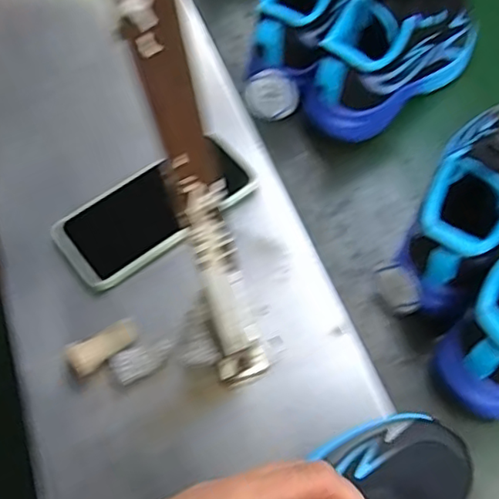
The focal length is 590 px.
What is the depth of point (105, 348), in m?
0.427
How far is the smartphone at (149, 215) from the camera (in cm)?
50.0
